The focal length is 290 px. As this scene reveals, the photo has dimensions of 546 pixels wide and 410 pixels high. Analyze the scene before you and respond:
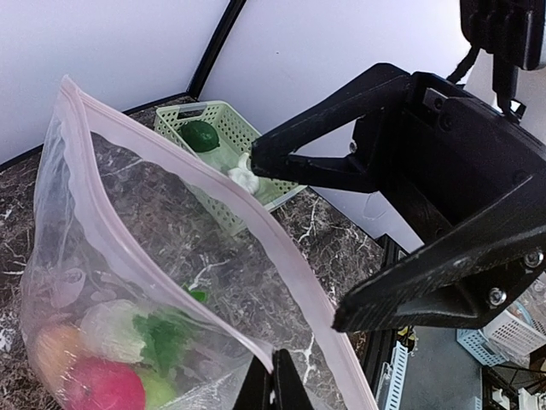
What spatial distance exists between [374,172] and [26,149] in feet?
1.906

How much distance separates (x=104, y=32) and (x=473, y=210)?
1.911 ft

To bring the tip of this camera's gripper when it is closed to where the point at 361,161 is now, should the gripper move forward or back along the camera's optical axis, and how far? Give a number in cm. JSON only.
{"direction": "forward", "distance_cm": 5.0}

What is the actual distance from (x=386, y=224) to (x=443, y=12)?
595mm

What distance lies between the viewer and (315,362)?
1.404ft

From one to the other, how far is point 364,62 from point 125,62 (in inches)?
21.51

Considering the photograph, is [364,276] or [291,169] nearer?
[291,169]

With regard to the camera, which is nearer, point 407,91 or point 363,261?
point 407,91

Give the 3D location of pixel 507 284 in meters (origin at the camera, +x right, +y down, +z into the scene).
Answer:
(0.084, 0.027, 0.075)

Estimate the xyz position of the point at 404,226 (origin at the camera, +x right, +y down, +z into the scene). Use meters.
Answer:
(0.405, 0.059, 0.785)

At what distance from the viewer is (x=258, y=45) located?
0.710m

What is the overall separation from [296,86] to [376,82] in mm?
670

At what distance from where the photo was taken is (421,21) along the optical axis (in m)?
0.514

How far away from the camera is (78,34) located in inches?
14.26

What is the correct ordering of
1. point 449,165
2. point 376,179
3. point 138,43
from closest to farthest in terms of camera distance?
point 449,165 < point 376,179 < point 138,43

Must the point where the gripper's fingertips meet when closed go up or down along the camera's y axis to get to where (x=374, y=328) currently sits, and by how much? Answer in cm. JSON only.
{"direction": "up", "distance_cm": 2.2}

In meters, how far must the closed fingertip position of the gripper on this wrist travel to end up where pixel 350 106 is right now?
0.101

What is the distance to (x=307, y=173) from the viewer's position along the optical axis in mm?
126

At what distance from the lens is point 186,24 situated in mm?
588

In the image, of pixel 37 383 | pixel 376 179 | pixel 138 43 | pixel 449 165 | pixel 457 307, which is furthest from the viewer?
pixel 138 43

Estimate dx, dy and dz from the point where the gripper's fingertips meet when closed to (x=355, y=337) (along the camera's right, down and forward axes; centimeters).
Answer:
(17.0, 19.8, 41.4)

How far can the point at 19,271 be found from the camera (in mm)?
290

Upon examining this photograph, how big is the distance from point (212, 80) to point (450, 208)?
836 millimetres

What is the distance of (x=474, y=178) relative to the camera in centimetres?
9.6

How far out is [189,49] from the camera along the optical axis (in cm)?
67.7

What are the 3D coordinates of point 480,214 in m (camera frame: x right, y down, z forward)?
(0.055, 0.002, 0.061)

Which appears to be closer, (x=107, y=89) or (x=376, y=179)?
(x=376, y=179)
